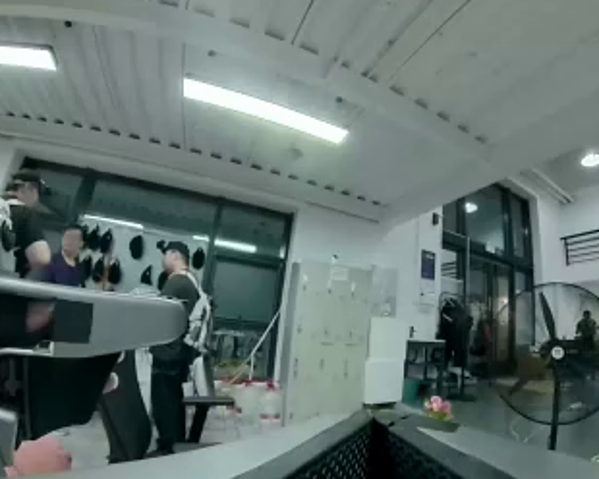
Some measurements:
Prompt: Find the depth of the surface at x=418, y=393.
Response: 3.26 meters.

Prompt: Camera-to-surface at x=138, y=228 range?
Response: 3.45 meters.

Prompt: Tell which is farther away: the surface at x=474, y=68 or the surface at x=167, y=172.
Response: The surface at x=167, y=172.

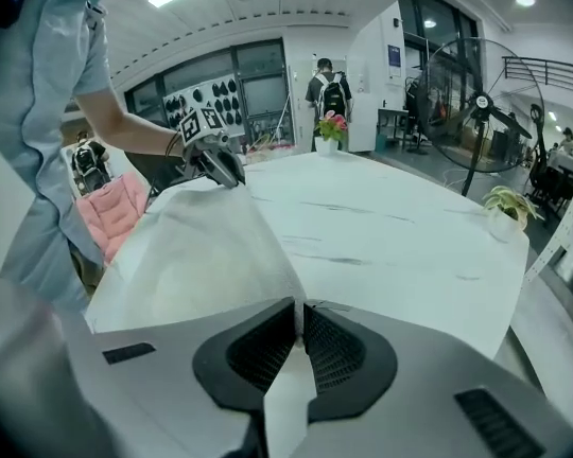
Prompt: Find the depth of the surface at x=176, y=188.
Response: 0.49 meters.

Prompt: Camera-to-surface at x=407, y=93 range?
Response: 2.09 meters.

Prompt: Tell which is farther away: the surface at x=300, y=108 or the surface at x=358, y=274.
Response: The surface at x=300, y=108.

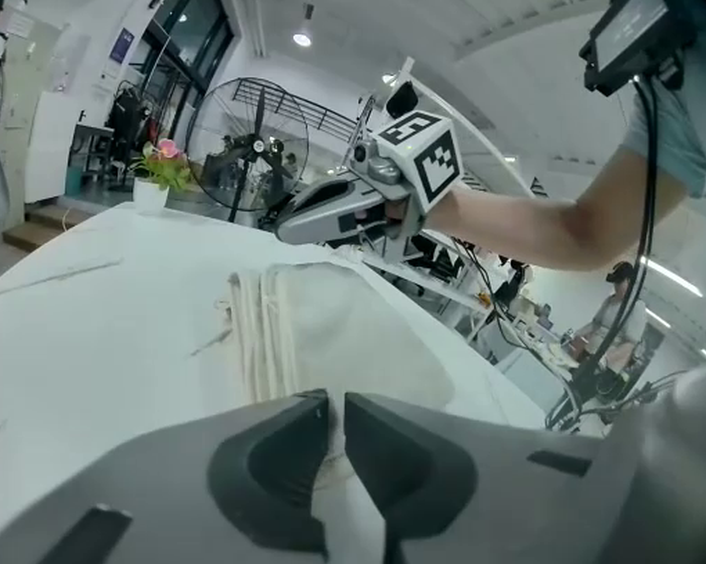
Prompt: Find the depth of the surface at x=510, y=180.
Response: 1.65 meters.

Prompt: Camera-to-surface at x=404, y=196 range?
Response: 0.18 meters.

Prompt: Tell which is farther away: the surface at x=521, y=373 or the surface at x=209, y=183.
Response: The surface at x=521, y=373.

